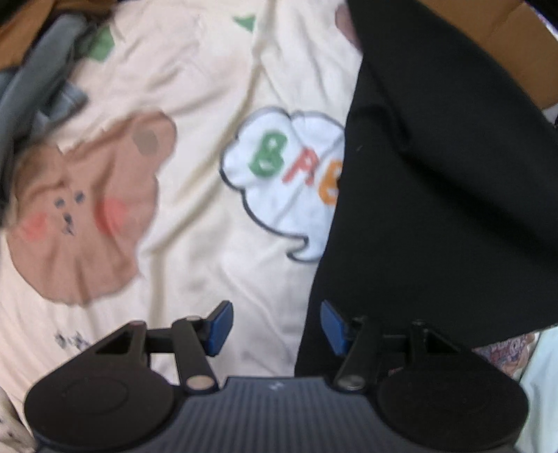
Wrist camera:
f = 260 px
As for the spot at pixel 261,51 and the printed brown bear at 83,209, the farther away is the spot at pixel 261,51.
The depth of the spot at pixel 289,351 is 0.20 meters.
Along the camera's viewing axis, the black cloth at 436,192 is 0.20 meters out.
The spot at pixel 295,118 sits 0.22 meters from the camera.
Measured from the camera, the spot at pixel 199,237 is 0.20 meters away.
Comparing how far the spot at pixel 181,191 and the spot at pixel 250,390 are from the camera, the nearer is the spot at pixel 250,390.
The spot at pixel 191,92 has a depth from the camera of 0.21 meters.
